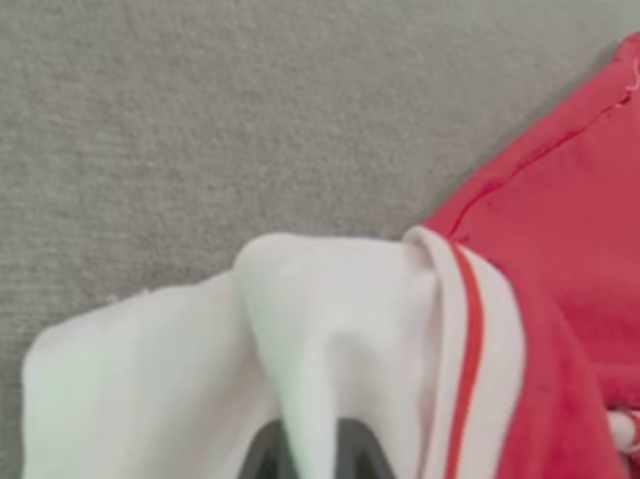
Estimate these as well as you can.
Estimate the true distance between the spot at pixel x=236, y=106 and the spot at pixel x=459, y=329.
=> 94 millimetres
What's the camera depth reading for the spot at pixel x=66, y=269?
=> 143 millimetres
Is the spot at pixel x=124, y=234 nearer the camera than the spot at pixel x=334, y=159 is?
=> yes
